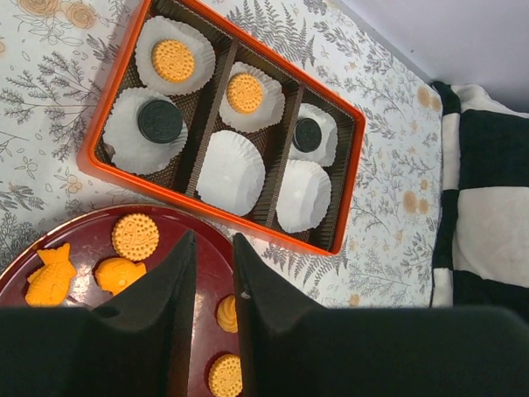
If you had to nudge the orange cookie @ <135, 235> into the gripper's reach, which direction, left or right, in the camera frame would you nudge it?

right

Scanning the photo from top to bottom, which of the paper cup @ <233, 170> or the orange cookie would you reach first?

the paper cup

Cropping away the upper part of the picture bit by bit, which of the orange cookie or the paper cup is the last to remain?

the orange cookie

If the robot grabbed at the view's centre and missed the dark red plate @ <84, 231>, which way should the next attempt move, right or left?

left

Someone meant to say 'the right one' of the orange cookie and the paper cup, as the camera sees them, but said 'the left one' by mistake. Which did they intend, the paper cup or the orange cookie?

the paper cup

